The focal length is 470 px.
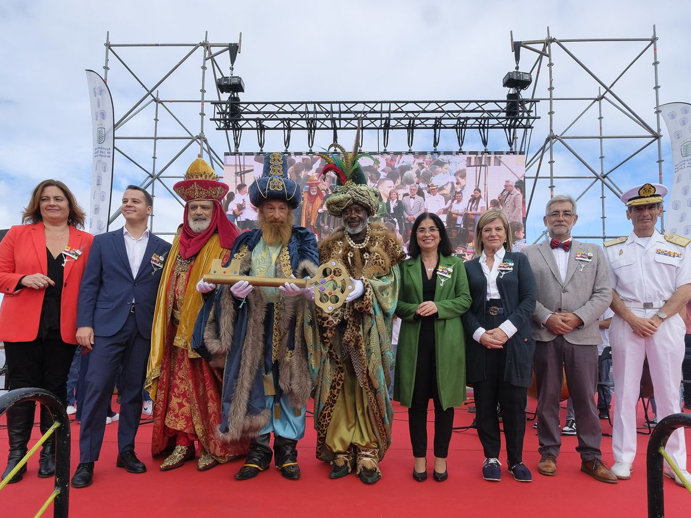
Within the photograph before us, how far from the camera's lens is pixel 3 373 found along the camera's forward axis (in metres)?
5.68

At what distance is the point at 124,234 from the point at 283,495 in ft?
7.36

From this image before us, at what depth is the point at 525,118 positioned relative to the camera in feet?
34.5

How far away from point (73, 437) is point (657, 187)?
562 cm

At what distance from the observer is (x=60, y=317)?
11.3ft

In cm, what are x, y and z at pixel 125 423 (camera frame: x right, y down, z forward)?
(-163, 123, 356)

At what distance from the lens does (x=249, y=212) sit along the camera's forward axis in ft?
35.5

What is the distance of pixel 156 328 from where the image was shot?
351 cm

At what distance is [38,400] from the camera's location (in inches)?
76.2

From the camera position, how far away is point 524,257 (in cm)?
359

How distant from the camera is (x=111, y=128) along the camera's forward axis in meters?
9.50

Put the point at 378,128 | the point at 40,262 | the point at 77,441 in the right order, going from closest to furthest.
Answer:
1. the point at 40,262
2. the point at 77,441
3. the point at 378,128

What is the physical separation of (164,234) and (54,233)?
7.62 metres

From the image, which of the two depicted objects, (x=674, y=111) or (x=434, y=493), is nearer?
(x=434, y=493)

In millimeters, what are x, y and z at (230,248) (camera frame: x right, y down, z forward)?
(-886, -79, 3676)

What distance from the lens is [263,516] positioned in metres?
2.74

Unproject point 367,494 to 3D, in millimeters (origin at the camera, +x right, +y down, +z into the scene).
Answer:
(142, 1528, 3073)

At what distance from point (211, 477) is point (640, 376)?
10.6 ft

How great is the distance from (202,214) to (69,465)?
1.99m

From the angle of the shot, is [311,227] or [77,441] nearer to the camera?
[77,441]

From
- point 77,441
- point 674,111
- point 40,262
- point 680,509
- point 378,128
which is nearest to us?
point 680,509

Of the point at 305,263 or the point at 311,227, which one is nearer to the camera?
the point at 305,263

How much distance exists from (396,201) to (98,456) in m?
8.20
